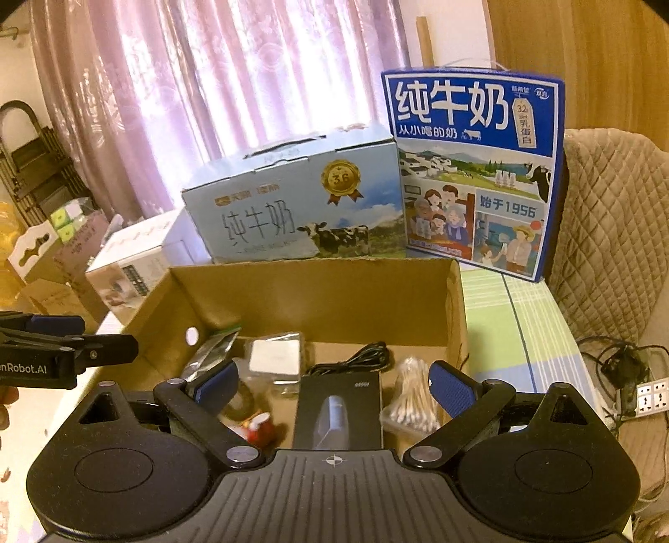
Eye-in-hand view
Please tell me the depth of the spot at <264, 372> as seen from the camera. Its depth is about 12.4 inches.
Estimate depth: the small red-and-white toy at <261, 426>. Depth: 10.8 inches.
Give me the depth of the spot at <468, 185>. It's roughly 13.9 inches from the lens.
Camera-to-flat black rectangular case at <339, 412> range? 10.3 inches or so.
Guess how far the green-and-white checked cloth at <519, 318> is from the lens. Roughly 13.5 inches.
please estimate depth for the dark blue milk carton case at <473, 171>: 13.2 inches or so.
